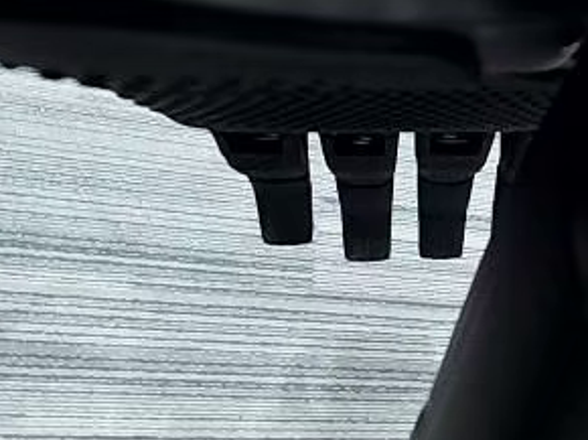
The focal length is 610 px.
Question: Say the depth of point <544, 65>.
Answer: 0.066 m

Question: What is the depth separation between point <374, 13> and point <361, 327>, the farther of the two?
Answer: 0.597 m

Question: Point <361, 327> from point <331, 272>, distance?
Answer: 0.066 m

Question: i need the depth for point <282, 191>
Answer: 0.146 m

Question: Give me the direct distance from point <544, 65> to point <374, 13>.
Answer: 0.022 m

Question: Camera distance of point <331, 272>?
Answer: 0.666 m

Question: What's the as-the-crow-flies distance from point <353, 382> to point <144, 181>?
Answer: 0.297 m

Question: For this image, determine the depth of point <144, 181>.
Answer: 0.675 m

